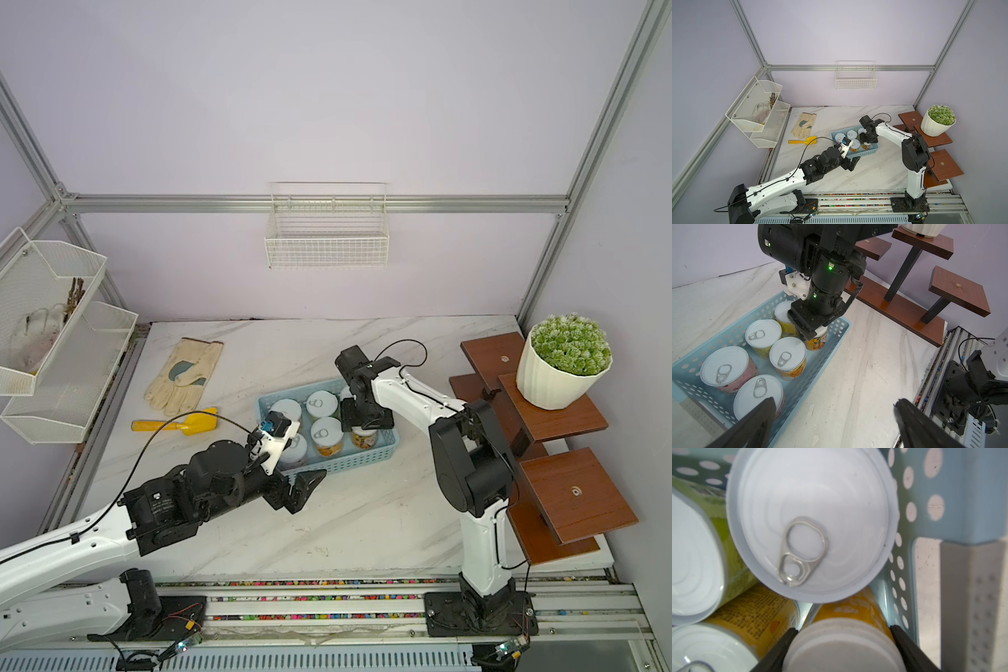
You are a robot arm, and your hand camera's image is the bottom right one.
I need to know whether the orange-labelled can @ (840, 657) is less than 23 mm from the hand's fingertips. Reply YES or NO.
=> NO.
